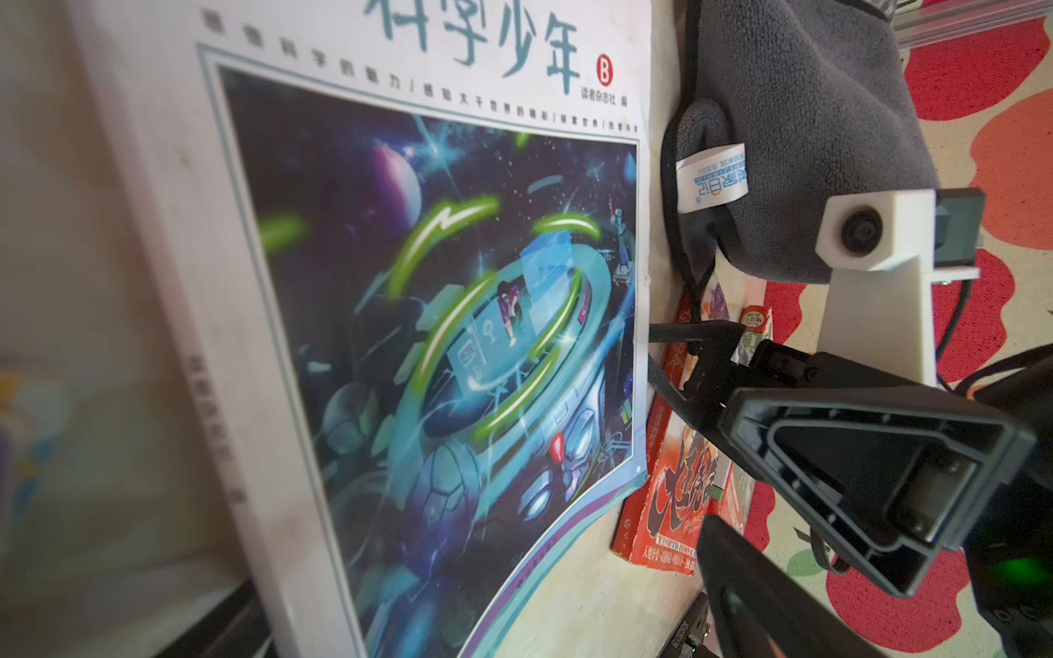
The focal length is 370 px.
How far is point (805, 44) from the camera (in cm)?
18.8
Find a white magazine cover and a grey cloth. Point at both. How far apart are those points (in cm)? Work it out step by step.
White magazine cover: pixel (385, 165), depth: about 8.1 cm
Grey cloth: pixel (798, 90), depth: about 19.0 cm
Gap in the image plane: about 19.1 cm
Depth gap = 19.0 - 8.1 = 10.9 cm
Distance = sqrt(gap in the image plane^2 + depth gap^2) = sqrt(19.1^2 + 10.9^2) = 22.0 cm
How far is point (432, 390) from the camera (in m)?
0.103
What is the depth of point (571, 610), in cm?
20.3
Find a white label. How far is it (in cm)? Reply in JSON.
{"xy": [711, 172], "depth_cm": 20.6}
